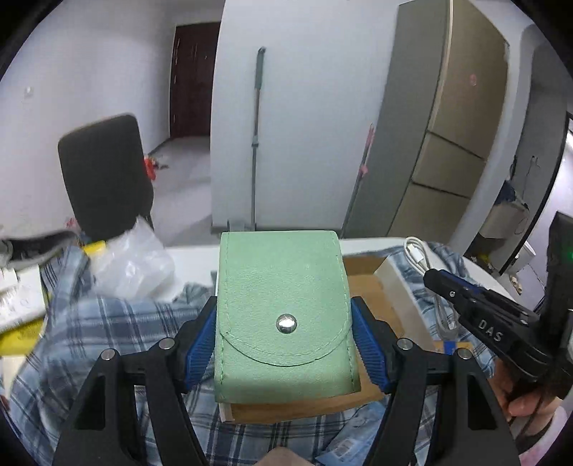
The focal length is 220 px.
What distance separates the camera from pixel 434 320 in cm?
27.3

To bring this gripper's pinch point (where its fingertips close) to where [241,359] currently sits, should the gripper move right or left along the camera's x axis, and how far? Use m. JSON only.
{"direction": "left", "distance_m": 0.021}

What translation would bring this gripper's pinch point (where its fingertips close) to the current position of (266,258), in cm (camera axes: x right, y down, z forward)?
(-1.1, -2.5, -0.5)

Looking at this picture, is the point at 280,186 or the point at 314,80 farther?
the point at 280,186

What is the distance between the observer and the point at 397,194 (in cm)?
98.0

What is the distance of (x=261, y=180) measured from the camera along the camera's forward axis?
127.6cm

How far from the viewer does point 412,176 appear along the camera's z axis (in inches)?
33.73

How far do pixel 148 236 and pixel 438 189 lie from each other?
1.15 m

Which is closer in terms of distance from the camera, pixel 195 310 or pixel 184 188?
pixel 195 310

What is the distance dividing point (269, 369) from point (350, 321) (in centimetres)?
4.7

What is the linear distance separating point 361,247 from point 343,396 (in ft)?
0.89

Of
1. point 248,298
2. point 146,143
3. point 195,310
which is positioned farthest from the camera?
point 146,143

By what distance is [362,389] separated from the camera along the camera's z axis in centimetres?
19.2

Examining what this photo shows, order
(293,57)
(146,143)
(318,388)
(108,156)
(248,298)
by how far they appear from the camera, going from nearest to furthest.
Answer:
(318,388) < (248,298) < (108,156) < (293,57) < (146,143)

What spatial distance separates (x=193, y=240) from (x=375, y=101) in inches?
58.13

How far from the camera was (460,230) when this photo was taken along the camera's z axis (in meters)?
1.22

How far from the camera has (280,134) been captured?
1.11 meters

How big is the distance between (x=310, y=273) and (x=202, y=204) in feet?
6.06

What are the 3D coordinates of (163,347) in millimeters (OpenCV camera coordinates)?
(-48, 41, 69)

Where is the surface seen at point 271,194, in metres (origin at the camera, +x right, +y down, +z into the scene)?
(-0.094, -0.292, 1.345)

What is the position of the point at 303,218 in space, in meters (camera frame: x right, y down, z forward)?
(0.117, -0.157, 1.495)

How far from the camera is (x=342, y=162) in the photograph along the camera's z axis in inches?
49.56

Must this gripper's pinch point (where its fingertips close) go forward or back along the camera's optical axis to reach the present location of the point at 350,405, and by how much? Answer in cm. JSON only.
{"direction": "forward", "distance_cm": 2.2}

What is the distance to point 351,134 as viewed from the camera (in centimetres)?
115.1

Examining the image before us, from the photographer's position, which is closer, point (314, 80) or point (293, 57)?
point (293, 57)

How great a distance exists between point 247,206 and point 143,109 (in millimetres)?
2319

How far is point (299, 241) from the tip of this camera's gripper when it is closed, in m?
0.04
